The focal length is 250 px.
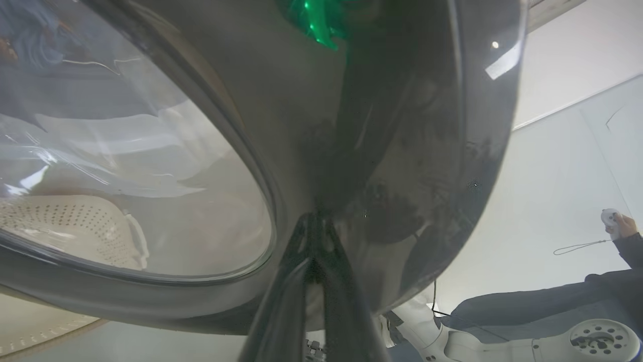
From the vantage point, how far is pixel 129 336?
0.440m

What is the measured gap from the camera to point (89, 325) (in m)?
0.408

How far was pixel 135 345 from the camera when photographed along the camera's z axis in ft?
1.433
